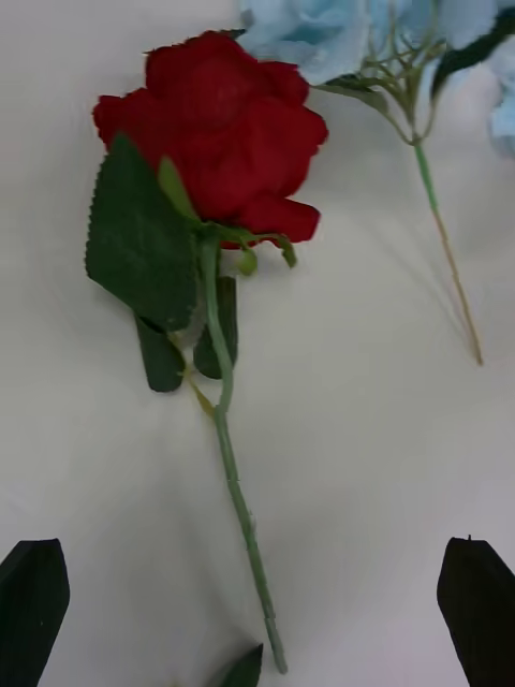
[request] How much distance separates the camera from the point at x=38, y=316? (Unit: centimeters) Just the number.
[reply] 17.4
[request] Let me check the distance from the point at x=453, y=309 to the point at x=73, y=71. (Unit: centimeters) Just the number.
[reply] 27.1
[request] Need the farther of the point at x=143, y=256 and the point at x=455, y=520 from the camera.
[reply] point at x=455, y=520
